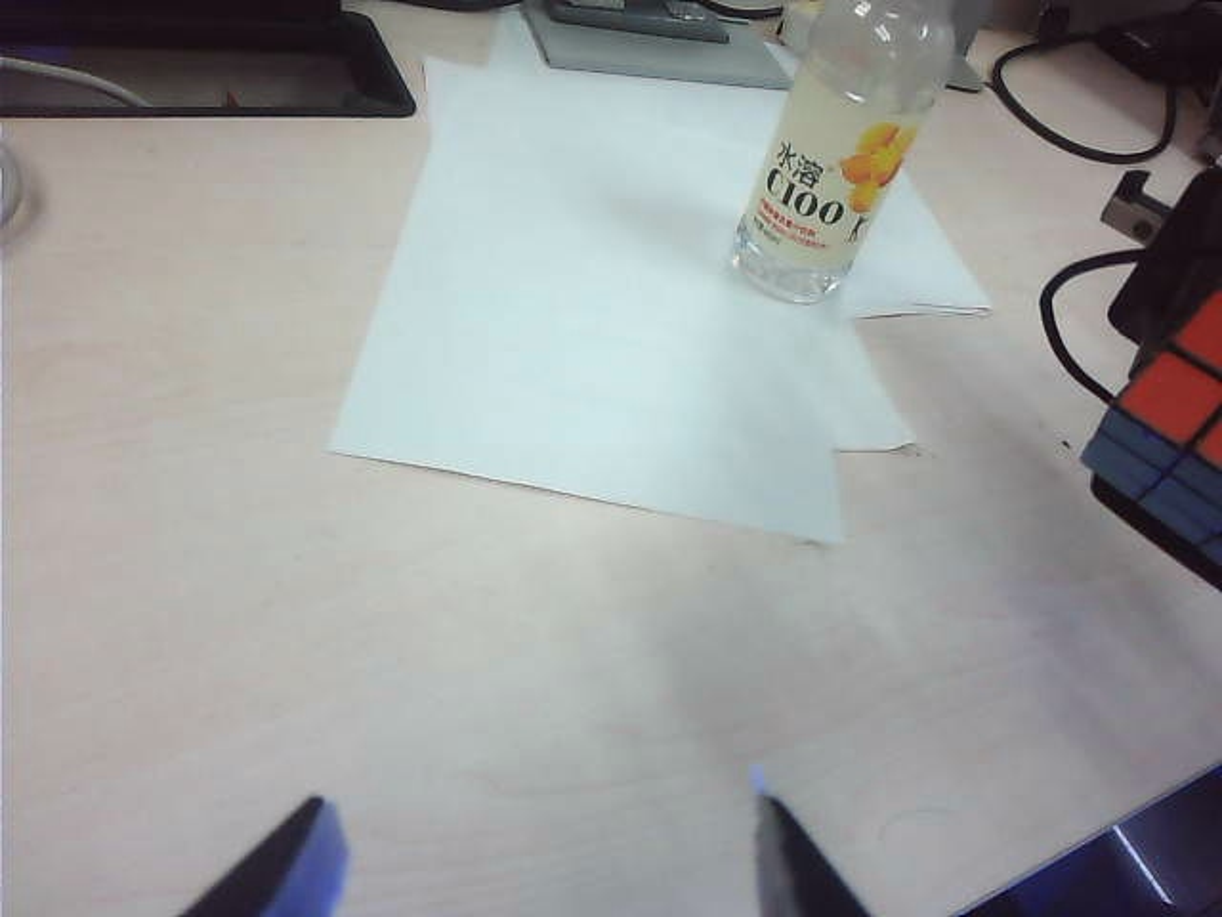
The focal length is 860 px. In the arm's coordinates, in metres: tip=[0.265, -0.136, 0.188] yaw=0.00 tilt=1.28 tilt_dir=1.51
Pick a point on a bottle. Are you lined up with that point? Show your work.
Bottle: pixel (871, 75)
Going straight down, the gripper lands: below the picture
Error right in the picture ≈ 0.119 m
Error up in the picture ≈ 0.342 m
Picture right, in the arm's axes = (cos(yaw), sin(yaw)) = (cos(0.00), sin(0.00)) = (1.000, 0.000)
Picture up, in the arm's axes = (-sin(yaw), cos(yaw)) = (0.000, 1.000)
Move = error right × picture right + error up × picture up = 0.119 × (1.000, 0.000) + 0.342 × (0.000, 1.000) = (0.119, 0.342) m
Goal = tip + move = (0.265, -0.136) + (0.119, 0.342) = (0.384, 0.206) m
Length of the move = √(0.119² + 0.342²) = 0.362 m
Lined up (within 0.02 m)? 0.362 ≥ 0.02, so no
